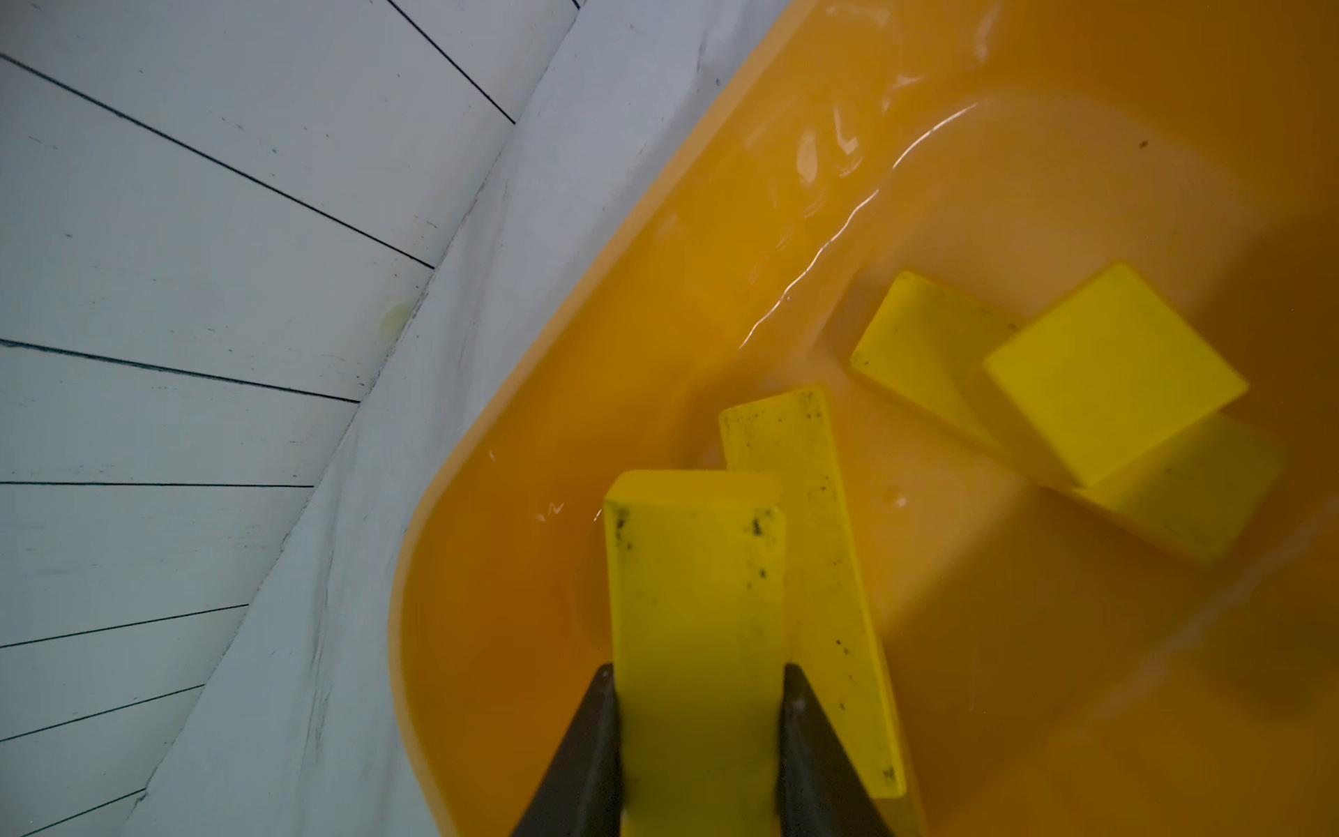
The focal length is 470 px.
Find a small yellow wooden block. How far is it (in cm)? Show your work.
Location: (694, 527)
Opposite edges: (614, 654), (785, 654)
Size in the image = 785 - 614 = 171 px
Actual size ≈ 2.8 cm
Distance = focal length · actual size / size in the image = 470 · 2.8 / 171 = 7.7 cm
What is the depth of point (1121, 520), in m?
0.111
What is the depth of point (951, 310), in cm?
12.2
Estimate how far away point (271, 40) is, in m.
0.154
